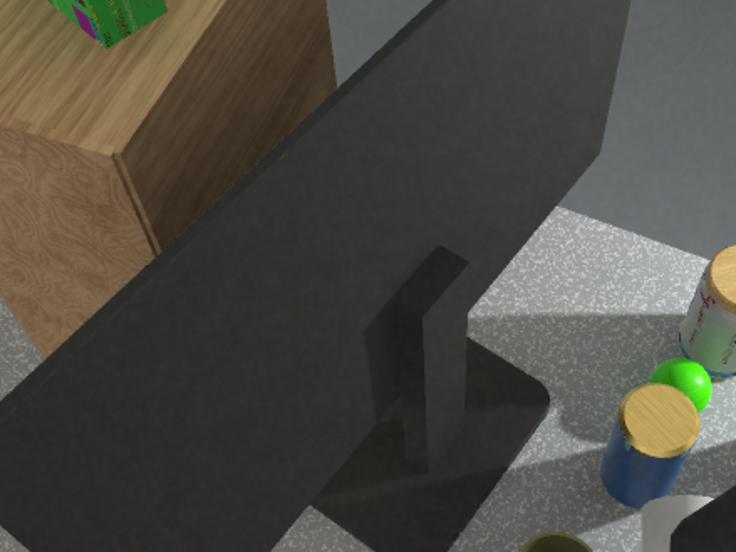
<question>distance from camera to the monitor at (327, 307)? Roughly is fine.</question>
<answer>23 inches</answer>
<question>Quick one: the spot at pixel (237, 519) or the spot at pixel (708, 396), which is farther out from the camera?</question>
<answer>the spot at pixel (708, 396)</answer>
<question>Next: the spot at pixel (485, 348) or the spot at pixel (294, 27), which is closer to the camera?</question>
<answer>the spot at pixel (294, 27)</answer>
